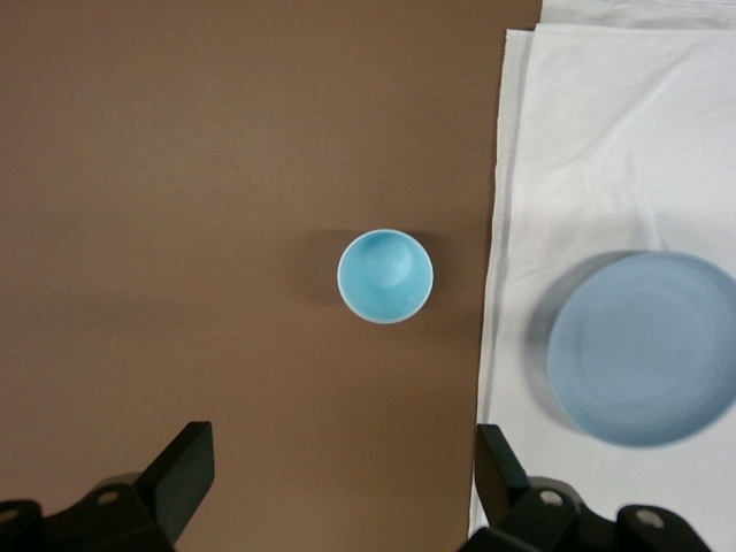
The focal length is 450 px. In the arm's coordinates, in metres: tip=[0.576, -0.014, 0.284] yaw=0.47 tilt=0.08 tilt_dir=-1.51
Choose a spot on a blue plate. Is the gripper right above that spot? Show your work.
Blue plate: at (642, 351)
Where the gripper would land: (368, 311)
Offset right in the picture ≈ 0.271 m
Offset up in the picture ≈ -0.058 m
Picture right, in the arm's axes = (cos(yaw), sin(yaw)) = (cos(0.47), sin(0.47)) = (0.892, 0.453)
Picture up, in the arm's axes = (-sin(yaw), cos(yaw)) = (-0.453, 0.892)
Move = offset right * picture right + offset up * picture up = 0.271 * (0.892, 0.453) + (-0.058) * (-0.453, 0.892) = (0.268, 0.071) m
New position = tip + move = (0.576, -0.014) + (0.268, 0.071) = (0.844, 0.057) m
Distance to move = sqrt(0.268^2 + 0.071^2) = 0.277 m
Lined up (within 0.02 m)? 0.277 >= 0.02, so no
